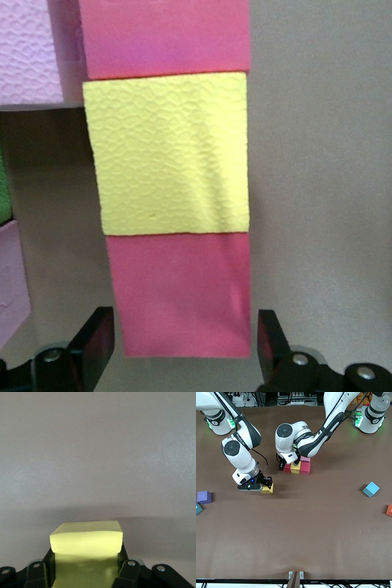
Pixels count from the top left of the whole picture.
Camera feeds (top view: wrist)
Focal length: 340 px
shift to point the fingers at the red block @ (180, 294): 0.1 centimeters left and 2.6 centimeters up
